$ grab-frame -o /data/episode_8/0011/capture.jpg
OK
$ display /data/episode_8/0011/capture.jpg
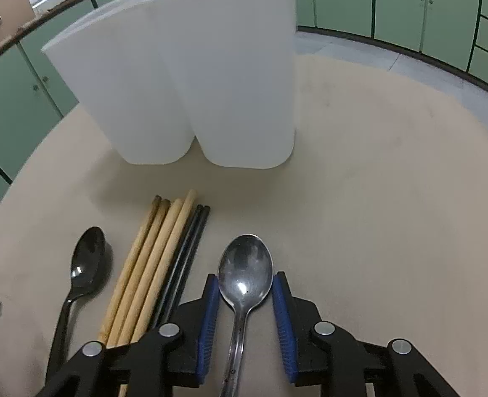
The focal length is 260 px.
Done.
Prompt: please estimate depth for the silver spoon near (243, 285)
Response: I'd estimate 126 mm.

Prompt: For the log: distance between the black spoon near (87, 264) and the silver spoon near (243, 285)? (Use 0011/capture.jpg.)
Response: Looks like 106 mm.

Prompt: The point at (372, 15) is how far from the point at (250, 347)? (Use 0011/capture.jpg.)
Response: Around 2093 mm.

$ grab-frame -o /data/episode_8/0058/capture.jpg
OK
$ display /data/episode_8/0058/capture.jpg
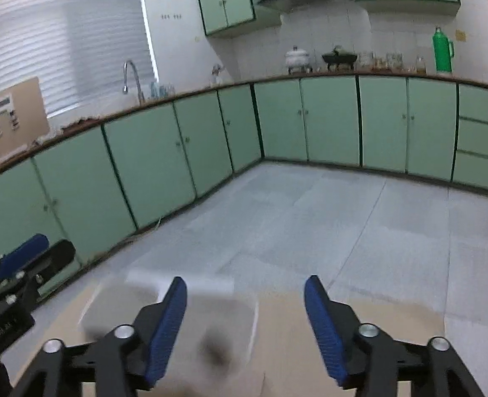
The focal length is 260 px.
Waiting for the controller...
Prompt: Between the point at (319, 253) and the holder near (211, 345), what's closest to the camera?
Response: Going with the holder near (211, 345).

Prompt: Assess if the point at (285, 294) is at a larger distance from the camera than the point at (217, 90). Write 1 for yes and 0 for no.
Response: 0

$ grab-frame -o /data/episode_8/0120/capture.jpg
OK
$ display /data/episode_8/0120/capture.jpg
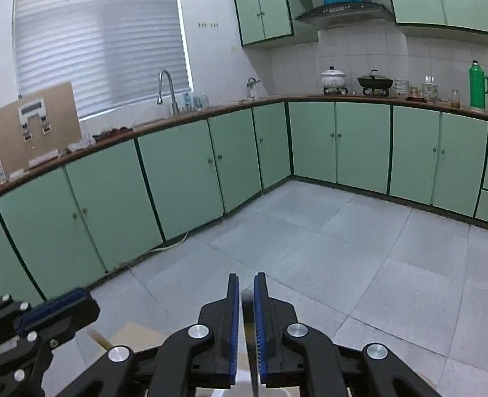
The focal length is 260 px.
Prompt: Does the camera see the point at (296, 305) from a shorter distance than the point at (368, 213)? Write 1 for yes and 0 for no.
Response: 1

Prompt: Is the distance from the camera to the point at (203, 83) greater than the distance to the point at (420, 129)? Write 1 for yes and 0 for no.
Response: 1

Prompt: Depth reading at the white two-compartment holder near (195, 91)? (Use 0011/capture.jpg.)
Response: It's about 139 mm away.

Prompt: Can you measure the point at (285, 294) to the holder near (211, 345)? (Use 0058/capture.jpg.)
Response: Approximately 182 mm.

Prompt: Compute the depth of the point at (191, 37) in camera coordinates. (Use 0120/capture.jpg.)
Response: The depth is 2013 mm.

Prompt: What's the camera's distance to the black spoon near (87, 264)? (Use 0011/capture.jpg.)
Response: 146 mm.

